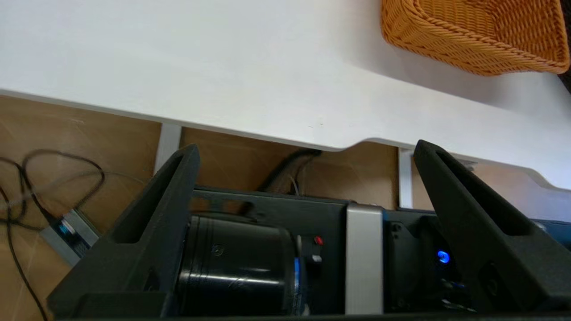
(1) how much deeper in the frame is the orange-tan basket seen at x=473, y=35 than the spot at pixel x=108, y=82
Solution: Around 0.079 m
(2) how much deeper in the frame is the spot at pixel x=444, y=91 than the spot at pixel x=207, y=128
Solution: Around 0.131 m
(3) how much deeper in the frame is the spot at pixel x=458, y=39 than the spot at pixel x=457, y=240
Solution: Around 0.284 m
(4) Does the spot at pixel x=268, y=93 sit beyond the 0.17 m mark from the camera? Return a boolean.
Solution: True
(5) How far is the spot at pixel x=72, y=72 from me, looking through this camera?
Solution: Around 0.284 m
